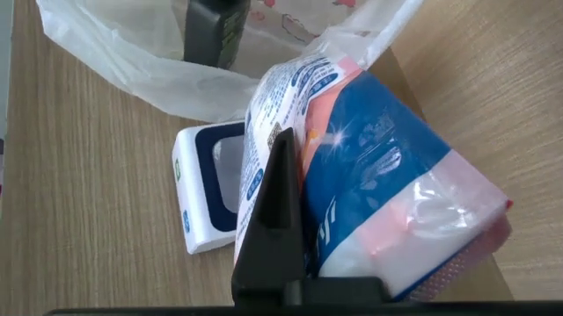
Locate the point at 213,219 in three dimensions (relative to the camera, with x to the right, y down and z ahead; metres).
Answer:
(-0.051, 0.047, 0.216)

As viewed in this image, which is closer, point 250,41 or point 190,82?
point 190,82

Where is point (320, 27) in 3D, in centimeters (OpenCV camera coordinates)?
(5.3, -17.2, 38.0)

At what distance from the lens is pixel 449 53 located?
0.336 meters

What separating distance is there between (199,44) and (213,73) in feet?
0.124

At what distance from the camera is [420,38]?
37.1 cm

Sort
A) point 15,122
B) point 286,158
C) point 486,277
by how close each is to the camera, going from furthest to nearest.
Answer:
1. point 486,277
2. point 15,122
3. point 286,158

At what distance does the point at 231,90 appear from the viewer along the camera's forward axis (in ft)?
0.860

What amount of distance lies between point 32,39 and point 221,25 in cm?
18.6

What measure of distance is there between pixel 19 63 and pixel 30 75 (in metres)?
0.017

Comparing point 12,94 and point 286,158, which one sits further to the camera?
point 12,94

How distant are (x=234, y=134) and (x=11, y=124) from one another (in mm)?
185

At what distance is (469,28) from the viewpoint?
1.028 feet

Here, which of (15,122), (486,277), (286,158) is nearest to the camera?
(286,158)

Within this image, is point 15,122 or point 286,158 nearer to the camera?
point 286,158

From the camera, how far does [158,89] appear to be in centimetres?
24.5

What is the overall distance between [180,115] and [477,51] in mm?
320

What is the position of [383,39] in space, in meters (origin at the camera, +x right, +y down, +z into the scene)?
(0.107, -0.121, 0.295)

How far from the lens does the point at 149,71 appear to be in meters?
0.229

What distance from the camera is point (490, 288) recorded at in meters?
0.304

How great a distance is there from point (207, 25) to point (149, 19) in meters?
0.108

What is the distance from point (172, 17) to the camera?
326 mm

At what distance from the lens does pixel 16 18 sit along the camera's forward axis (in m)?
0.274
